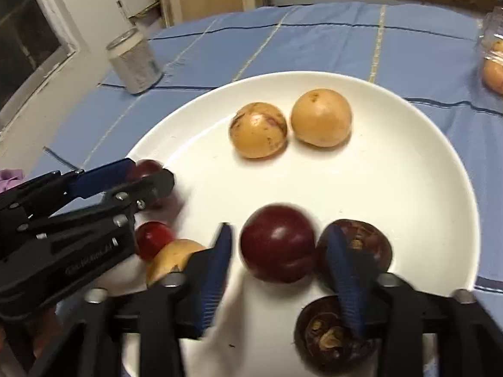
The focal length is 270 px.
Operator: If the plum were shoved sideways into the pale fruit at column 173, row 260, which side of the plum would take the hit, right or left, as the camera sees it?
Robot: left
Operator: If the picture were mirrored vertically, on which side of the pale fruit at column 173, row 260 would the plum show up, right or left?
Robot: right
